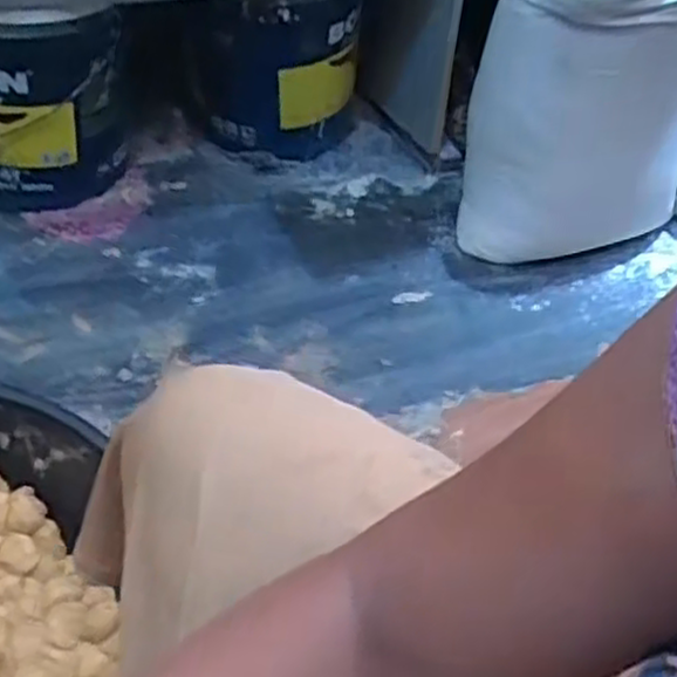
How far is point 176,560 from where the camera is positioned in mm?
474

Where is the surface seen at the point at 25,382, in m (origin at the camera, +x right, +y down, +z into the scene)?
(-0.396, 0.055, 1.130)

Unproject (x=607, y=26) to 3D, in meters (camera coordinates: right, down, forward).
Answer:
(0.302, -0.350, 0.964)

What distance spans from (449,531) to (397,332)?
81.8cm

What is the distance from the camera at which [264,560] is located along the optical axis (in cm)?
48.0

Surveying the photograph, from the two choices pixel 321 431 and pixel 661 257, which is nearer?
pixel 321 431

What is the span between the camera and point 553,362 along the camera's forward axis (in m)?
1.125

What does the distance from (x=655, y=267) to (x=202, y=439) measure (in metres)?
0.949

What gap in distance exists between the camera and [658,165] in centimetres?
121.7

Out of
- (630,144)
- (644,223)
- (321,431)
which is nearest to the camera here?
(321,431)

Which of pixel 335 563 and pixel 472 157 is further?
pixel 472 157

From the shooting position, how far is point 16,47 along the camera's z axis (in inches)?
42.63

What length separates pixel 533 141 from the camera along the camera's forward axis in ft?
3.738

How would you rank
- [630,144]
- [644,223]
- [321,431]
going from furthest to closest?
[644,223] → [630,144] → [321,431]

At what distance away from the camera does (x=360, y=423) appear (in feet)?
1.757

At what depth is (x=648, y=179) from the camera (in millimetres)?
1230

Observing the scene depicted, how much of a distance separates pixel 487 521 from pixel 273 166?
1.063 metres

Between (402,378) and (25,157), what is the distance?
1.979ft

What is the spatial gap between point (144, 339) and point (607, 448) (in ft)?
2.968

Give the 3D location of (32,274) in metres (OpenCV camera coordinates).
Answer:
(-0.419, -0.088, 1.215)

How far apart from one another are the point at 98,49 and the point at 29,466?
20.74 inches

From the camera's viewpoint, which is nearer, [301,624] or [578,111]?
[301,624]

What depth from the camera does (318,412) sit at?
0.532 meters
